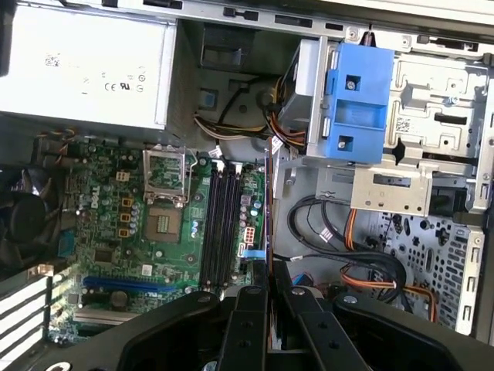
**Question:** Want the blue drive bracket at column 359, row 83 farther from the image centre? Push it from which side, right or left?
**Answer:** Left

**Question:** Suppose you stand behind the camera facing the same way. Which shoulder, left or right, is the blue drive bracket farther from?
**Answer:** Left

